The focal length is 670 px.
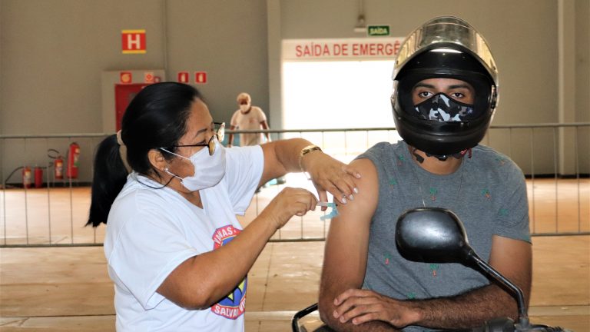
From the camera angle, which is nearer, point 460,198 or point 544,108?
point 460,198

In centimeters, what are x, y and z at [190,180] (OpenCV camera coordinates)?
(-35, 5, 222)

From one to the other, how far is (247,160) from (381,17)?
12527mm

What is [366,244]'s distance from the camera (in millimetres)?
1979

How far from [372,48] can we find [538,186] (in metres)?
4.51

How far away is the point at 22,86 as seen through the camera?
1499cm

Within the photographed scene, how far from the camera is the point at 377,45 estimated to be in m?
14.7

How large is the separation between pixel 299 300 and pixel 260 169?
8.17ft

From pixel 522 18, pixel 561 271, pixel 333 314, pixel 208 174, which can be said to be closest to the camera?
pixel 333 314

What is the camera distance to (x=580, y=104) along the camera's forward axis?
1473 cm

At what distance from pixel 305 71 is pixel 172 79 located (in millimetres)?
3015

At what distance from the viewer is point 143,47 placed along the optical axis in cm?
1485

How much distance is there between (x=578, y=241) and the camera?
710 cm

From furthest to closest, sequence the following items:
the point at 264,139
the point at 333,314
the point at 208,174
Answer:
the point at 264,139 > the point at 208,174 > the point at 333,314

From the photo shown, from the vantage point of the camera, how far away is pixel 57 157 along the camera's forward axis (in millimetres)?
14734

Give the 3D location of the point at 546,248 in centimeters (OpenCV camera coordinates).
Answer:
(255, 84, 682)

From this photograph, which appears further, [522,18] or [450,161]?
[522,18]

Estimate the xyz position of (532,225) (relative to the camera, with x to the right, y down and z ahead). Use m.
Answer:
(2.87, 0.72, 8.12)

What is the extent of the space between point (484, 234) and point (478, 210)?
0.07 metres

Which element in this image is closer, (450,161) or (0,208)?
(450,161)

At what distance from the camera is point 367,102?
16797 mm

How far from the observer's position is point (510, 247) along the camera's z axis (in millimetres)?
1999

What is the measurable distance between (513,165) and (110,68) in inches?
542
